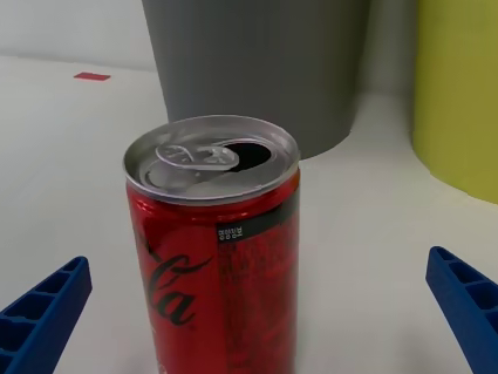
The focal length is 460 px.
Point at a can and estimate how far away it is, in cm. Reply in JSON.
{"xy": [215, 226], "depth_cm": 11.8}
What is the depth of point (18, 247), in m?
0.258
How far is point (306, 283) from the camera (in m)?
0.230
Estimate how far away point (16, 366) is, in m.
0.097
